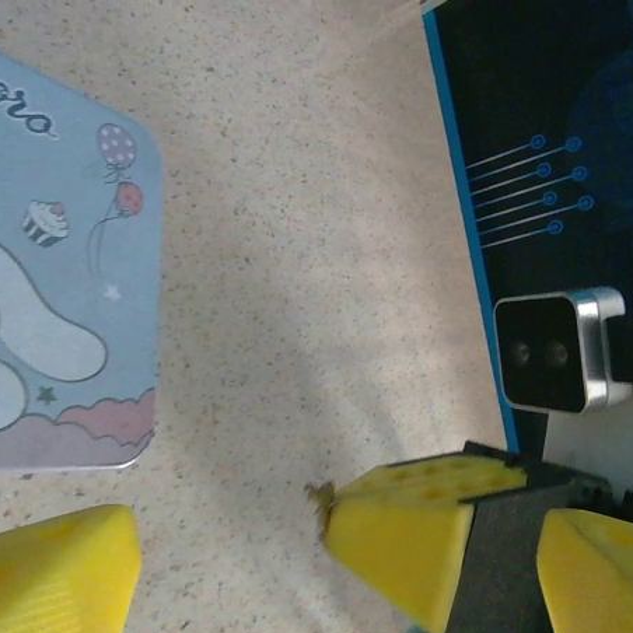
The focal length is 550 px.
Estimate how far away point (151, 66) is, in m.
0.317
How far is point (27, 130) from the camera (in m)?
0.172
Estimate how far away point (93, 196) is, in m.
0.187
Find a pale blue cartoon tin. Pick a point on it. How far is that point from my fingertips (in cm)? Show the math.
Where the fingertips would meet: pixel (337, 535), depth ≈ 9.3 cm
Pale blue cartoon tin: pixel (24, 199), depth ≈ 16.8 cm
Ahead = object depth − fingertip depth = 16.8 − 9.3 = 7.5 cm
Right of the fingertips ≈ -9.6 cm
Down from the fingertips ≈ -7.6 cm
Straight-line distance = √(ahead² + right² + down²) = √(7.5² + (-9.6)² + (-7.6)²) = 14.4 cm
